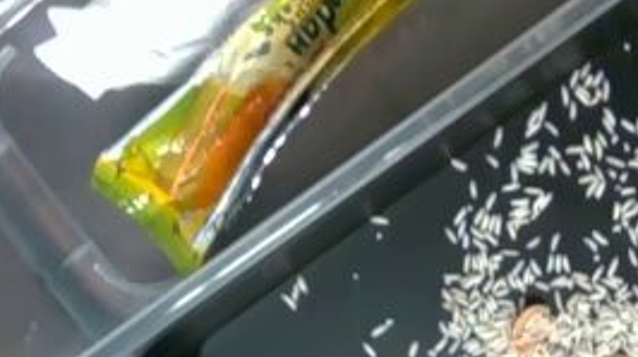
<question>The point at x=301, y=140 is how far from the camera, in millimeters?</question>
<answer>That's 275 mm.</answer>
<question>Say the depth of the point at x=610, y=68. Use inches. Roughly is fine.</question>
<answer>The depth is 10 in.</answer>
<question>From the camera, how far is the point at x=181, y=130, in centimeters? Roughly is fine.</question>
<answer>26 cm.</answer>
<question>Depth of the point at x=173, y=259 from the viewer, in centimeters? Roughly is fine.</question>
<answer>27 cm, roughly.</answer>
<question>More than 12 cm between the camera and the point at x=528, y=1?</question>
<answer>Yes</answer>
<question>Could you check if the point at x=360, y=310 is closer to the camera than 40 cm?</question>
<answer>Yes</answer>
